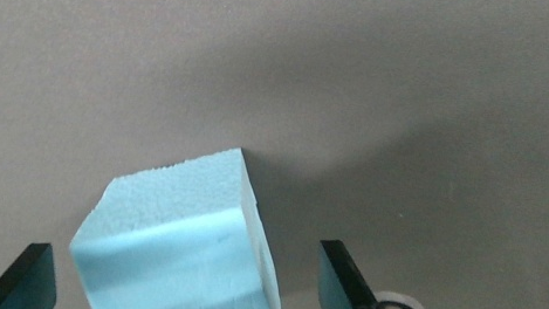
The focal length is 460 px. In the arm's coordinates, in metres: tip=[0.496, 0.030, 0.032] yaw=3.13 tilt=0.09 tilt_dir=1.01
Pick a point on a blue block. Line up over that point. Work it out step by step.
Blue block: pixel (172, 258)
Spot straight below the gripper: (188, 271)
Error right in the image ≈ 0.000 m
Error up in the image ≈ 0.021 m
Image right, in the arm's axes = (cos(yaw), sin(yaw)) = (cos(3.13), sin(3.13)) = (-1.000, 0.012)
Image up, in the arm's axes = (-sin(yaw), cos(yaw)) = (-0.012, -1.000)
Move = error right * image right + error up * image up = 0.000 * (-1.000, 0.012) + 0.021 * (-0.012, -1.000) = (0.000, -0.021) m
New position = tip + move = (0.496, 0.030) + (0.000, -0.021) = (0.496, 0.009) m
Distance to move = sqrt(0.000^2 + (-0.021)^2) = 0.021 m
Lined up to begin with (within 0.02 m)? 0.021 >= 0.02, so no
